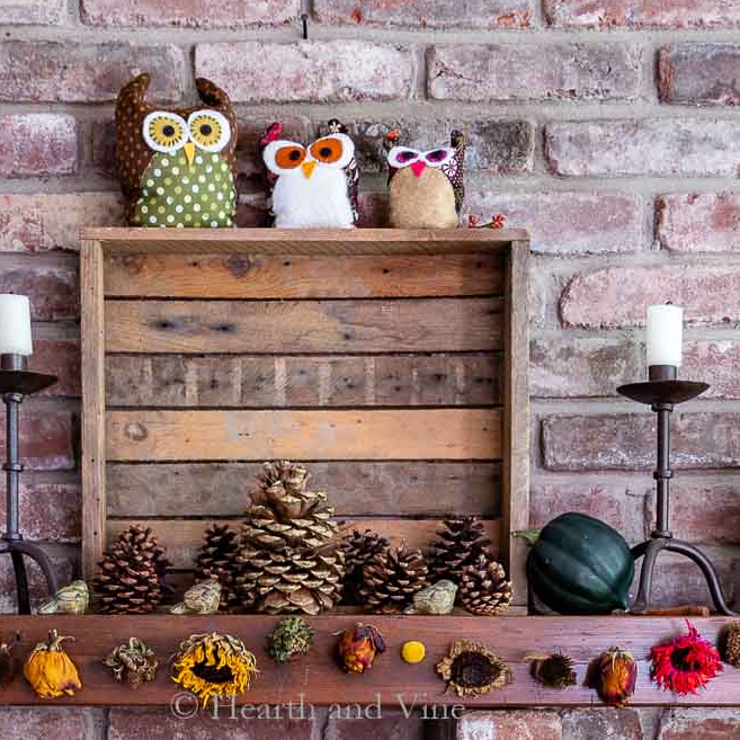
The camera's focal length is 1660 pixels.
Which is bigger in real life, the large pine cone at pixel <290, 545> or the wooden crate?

The wooden crate.

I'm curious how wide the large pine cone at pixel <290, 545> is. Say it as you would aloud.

Eight centimetres.

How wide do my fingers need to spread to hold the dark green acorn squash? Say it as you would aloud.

Nine centimetres.

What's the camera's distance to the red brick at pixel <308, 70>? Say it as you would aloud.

One hundred fifty-two centimetres.

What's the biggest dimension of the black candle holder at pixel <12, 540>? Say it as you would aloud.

Twenty-two centimetres.

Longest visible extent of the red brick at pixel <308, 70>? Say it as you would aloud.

Twenty centimetres.

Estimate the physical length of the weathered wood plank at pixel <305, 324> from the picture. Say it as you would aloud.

Thirty-six centimetres.

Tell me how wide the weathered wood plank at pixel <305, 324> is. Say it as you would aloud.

Four centimetres.

